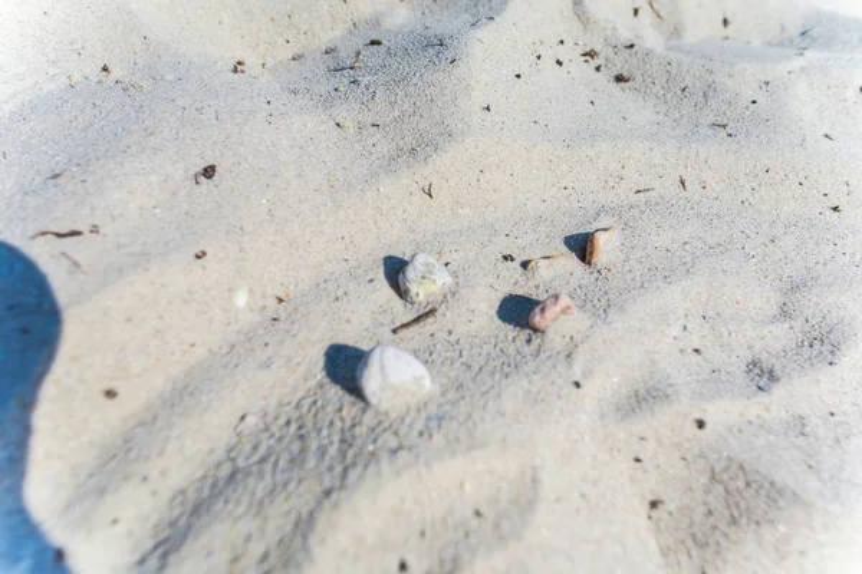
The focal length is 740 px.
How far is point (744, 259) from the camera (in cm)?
41.3
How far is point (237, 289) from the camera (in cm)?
35.8
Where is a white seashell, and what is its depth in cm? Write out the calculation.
Position in the image: (391, 376)
Edge pixels: (357, 373), (430, 380)
Apparent size = sqrt((430 - 357)^2 + (380 - 373)^2) = 73 px
Real size ≈ 3.2 cm
Distance = focal length * real size / apparent size = 740 * 3.2 / 73 = 32.4 cm
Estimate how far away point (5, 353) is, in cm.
32.5
